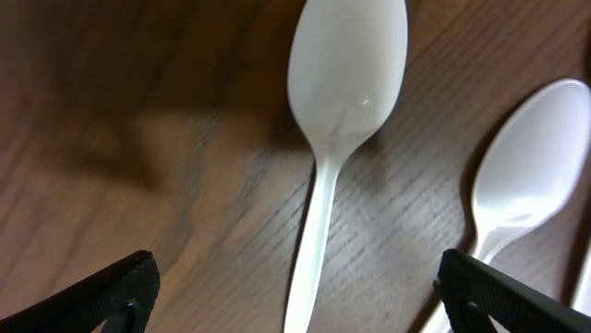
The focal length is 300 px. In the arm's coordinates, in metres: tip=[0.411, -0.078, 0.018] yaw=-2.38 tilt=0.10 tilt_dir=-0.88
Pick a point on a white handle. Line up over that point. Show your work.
White handle: pixel (312, 244)
Going straight down, the gripper lands at: (292, 227)
Offset right in the image ~ 0.008 m
Offset up in the image ~ -0.008 m
Image right, in the arm's axes = (cos(yaw), sin(yaw)) = (cos(-2.38), sin(-2.38)) = (-0.724, -0.690)
Image up, in the arm's axes = (-sin(yaw), cos(yaw)) = (0.690, -0.724)
Move = offset right * image right + offset up * image up = 0.008 * (-0.724, -0.690) + (-0.008) * (0.690, -0.724) = (-0.011, 0.000) m
Target = tip + move = (0.411, -0.078) + (-0.011, 0.000) = (0.400, -0.078) m
Length of the move = sqrt((-0.011)**2 + 0.000**2) = 0.011 m
Lined up before the move (within 0.02 m)? 0.011 < 0.02, so yes
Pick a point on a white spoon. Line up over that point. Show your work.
White spoon: pixel (347, 58)
Going straight down, the gripper lands at: (292, 227)
Offset right in the image ~ 0.018 m
Offset up in the image ~ 0.065 m
Image right, in the arm's axes = (cos(yaw), sin(yaw)) = (cos(-2.38), sin(-2.38)) = (-0.724, -0.690)
Image up, in the arm's axes = (-sin(yaw), cos(yaw)) = (0.690, -0.724)
Move = offset right * image right + offset up * image up = 0.018 * (-0.724, -0.690) + 0.065 * (0.690, -0.724) = (0.032, -0.059) m
Target = tip + move = (0.411, -0.078) + (0.032, -0.059) = (0.443, -0.137) m
Length of the move = sqrt(0.032**2 + (-0.059)**2) = 0.067 m
Lined up before the move (within 0.02 m)? 0.067 >= 0.02, so no
